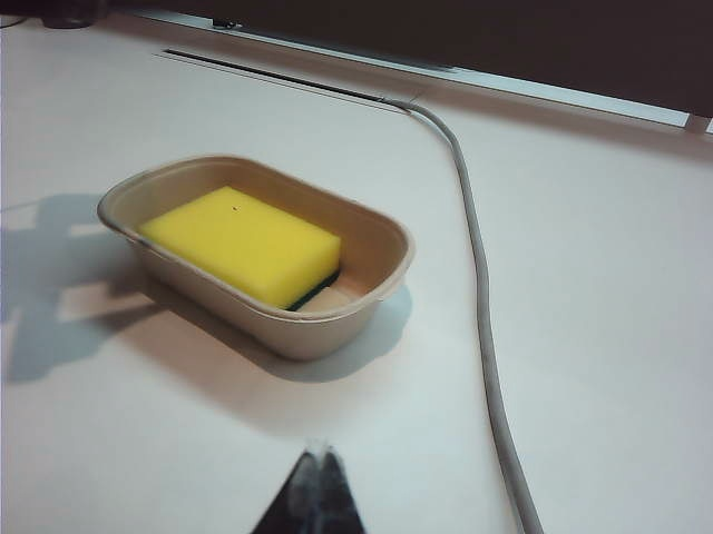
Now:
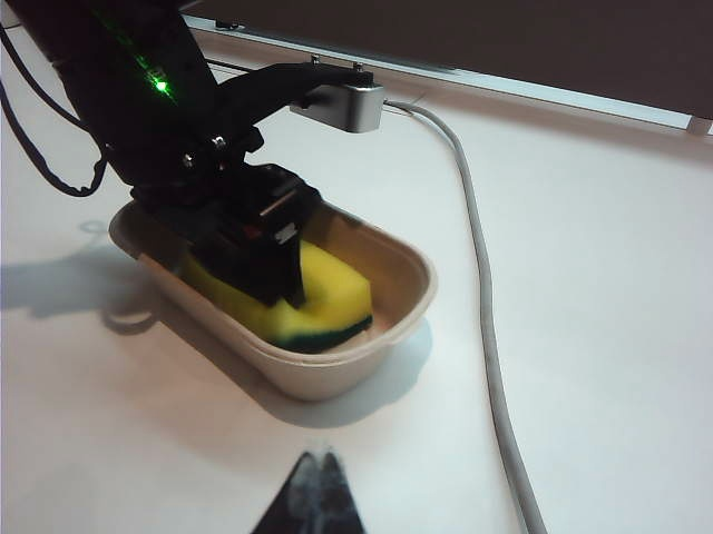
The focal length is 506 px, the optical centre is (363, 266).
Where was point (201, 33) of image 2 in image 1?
[198, 32]
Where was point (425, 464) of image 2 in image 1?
[418, 465]
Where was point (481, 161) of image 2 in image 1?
[480, 160]
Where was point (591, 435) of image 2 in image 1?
[588, 436]
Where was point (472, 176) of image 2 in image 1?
[471, 174]
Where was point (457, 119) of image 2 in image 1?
[455, 118]
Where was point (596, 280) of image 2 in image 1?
[595, 279]
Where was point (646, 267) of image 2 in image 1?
[646, 266]
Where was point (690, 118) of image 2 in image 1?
[688, 116]
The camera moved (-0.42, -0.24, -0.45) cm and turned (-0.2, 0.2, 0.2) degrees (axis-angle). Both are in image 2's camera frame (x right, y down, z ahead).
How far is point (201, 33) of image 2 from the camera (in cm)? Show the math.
In image 1: (198, 32)
Lens distortion: small
Without the rotation = (198, 32) rotated by (0.2, -0.2, -0.2) degrees = (195, 30)
Disparity in x = 195 − 201 = -6 px, too small to triangulate
Depth by eye ≈ 82.1 cm
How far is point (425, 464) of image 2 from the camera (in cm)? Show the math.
In image 1: (418, 465)
Lens distortion: small
Without the rotation = (418, 465) rotated by (0.2, -0.2, -0.2) degrees = (417, 463)
Disparity in x = 417 − 425 = -8 px, too small to triangulate
Depth by eye ≈ 23.9 cm
